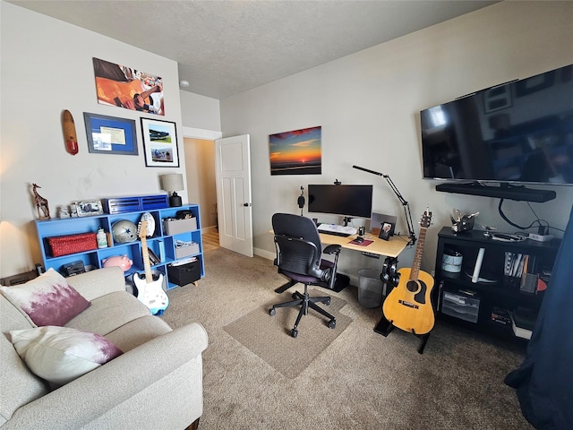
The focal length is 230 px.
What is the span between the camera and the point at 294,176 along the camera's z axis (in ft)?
10.7

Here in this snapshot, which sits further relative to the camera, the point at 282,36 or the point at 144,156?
the point at 144,156

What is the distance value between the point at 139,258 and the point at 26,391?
1.90 meters

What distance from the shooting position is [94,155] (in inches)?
90.3

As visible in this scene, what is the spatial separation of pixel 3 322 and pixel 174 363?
0.86m

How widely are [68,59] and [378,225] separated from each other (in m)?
3.38

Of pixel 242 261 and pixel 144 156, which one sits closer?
pixel 144 156

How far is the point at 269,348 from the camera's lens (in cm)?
183

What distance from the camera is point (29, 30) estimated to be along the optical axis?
1.90 metres

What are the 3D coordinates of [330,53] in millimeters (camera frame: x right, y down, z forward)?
(486, -1772, 2533)

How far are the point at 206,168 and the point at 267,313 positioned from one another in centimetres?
399

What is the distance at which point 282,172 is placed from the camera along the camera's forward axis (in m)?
3.39

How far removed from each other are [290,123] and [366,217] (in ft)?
5.54

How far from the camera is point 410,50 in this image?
2.22 m

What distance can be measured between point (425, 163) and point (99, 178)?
3194mm

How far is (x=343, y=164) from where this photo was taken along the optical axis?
2793mm

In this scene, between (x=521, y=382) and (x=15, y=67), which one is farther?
(x=15, y=67)

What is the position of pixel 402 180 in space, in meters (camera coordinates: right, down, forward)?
(1.20, -0.36, 2.39)

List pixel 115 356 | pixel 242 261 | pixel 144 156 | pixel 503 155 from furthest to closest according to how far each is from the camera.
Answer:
pixel 242 261 → pixel 144 156 → pixel 503 155 → pixel 115 356

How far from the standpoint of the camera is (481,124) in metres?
1.72

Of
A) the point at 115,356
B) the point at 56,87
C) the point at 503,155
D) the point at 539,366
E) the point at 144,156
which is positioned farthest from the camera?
the point at 144,156

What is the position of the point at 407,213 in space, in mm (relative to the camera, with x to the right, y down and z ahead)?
(1243, -14, 2367)

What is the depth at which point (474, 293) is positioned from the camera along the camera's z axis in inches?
75.6
